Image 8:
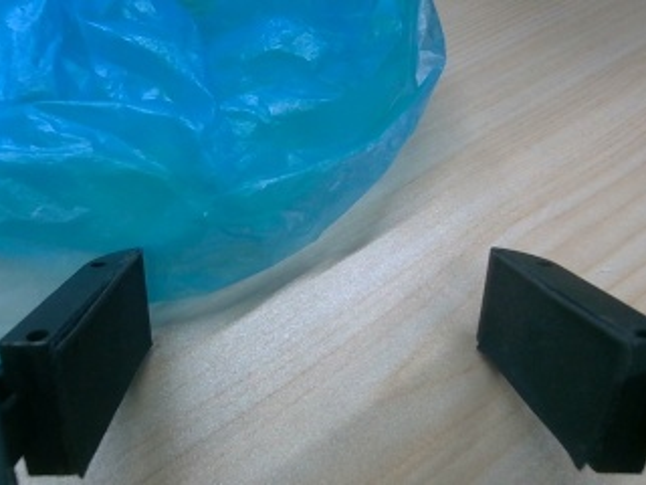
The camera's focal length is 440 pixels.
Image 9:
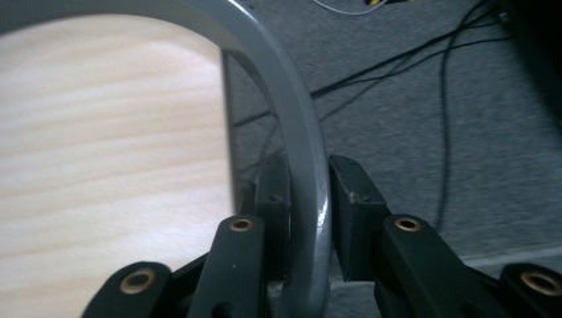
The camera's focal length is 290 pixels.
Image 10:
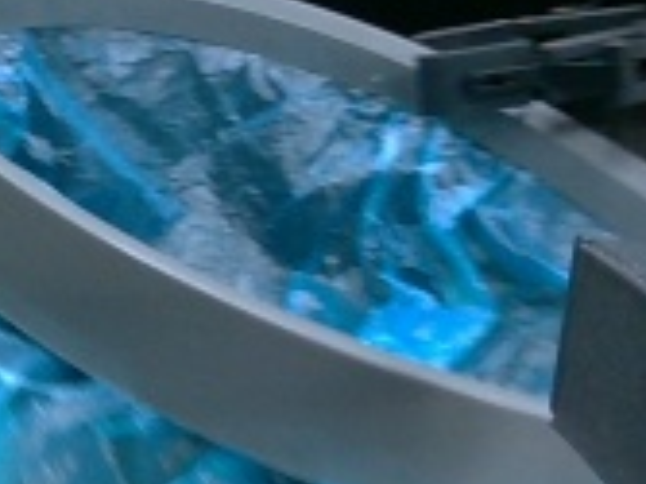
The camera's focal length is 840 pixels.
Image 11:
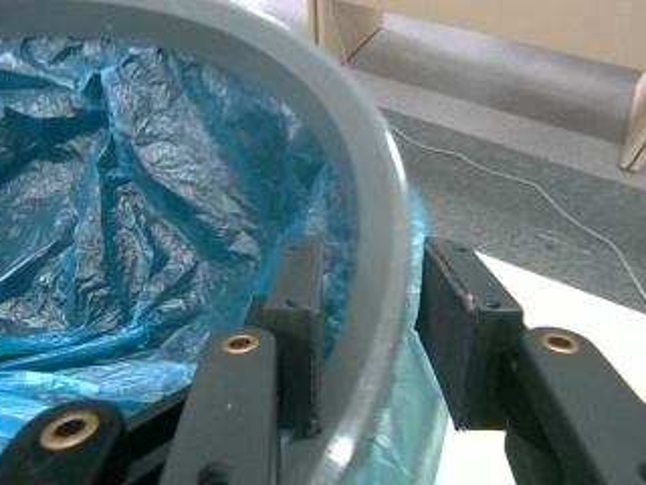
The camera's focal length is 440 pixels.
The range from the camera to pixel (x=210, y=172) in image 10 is 309 millimetres.
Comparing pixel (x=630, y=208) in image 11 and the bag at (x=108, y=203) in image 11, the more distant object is pixel (x=630, y=208) in image 11.
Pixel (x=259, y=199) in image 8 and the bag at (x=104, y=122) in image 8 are 37 millimetres apart.
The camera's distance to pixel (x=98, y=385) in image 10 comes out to 142 millimetres.
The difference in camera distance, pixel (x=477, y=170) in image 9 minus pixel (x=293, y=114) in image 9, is 659 millimetres.
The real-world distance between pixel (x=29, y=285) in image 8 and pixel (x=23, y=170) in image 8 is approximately 38 millimetres.
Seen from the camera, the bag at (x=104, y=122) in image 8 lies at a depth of 86 millimetres.
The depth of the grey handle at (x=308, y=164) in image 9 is 91 millimetres.
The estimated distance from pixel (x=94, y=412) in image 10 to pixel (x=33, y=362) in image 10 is 15 millimetres.
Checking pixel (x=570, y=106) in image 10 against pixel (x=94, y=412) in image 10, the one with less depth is pixel (x=94, y=412) in image 10.
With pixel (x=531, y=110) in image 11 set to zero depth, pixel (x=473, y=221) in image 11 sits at -348 millimetres.
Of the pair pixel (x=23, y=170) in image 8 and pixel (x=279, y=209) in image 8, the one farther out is pixel (x=279, y=209) in image 8.
